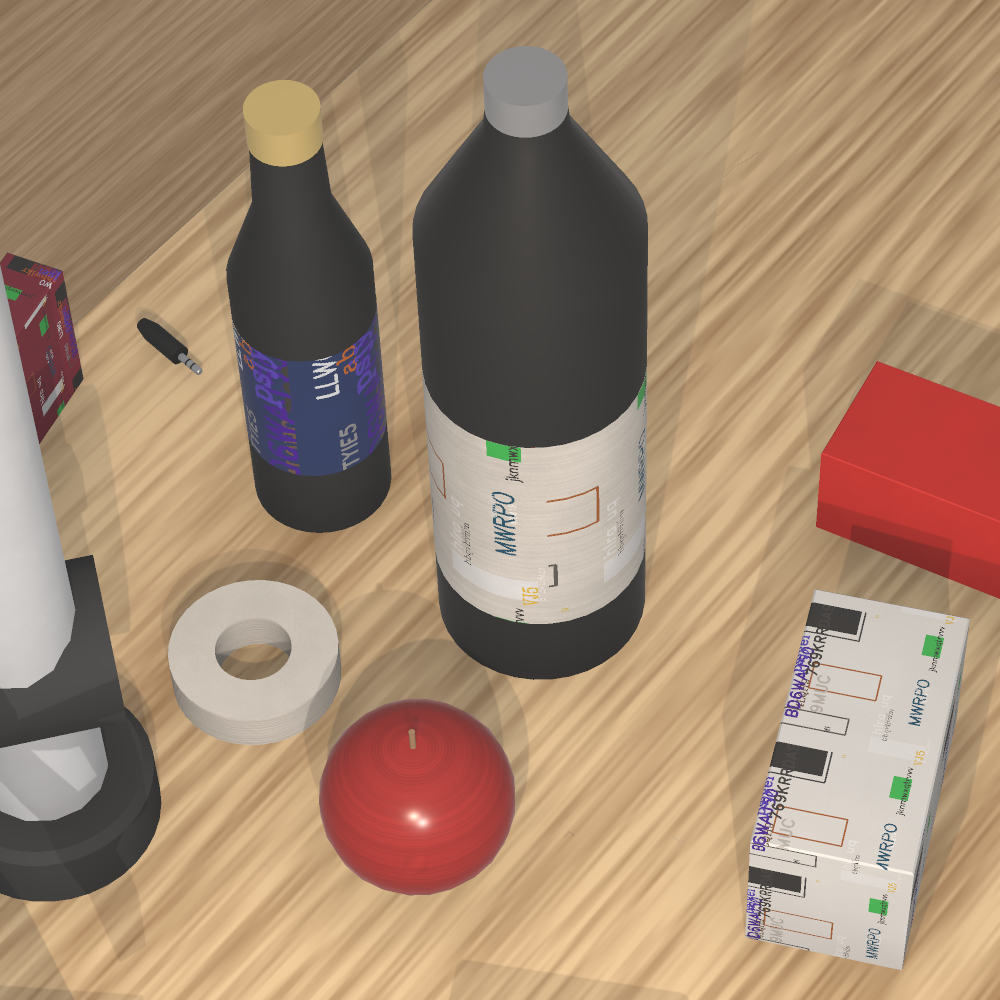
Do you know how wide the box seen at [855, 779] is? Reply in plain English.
Approximately 0.07 m.
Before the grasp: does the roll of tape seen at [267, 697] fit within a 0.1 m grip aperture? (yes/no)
Yes
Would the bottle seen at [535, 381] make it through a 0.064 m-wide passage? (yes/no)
No
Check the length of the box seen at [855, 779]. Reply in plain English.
I'd guess 0.14 m.
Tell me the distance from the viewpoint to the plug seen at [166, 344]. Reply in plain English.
About 1.54 m.
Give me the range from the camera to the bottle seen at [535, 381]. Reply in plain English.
Roughly 1.28 m.
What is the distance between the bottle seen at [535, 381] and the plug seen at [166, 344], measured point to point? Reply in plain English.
Just about 0.31 m.
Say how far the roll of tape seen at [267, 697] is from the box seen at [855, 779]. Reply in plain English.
approx 0.25 m
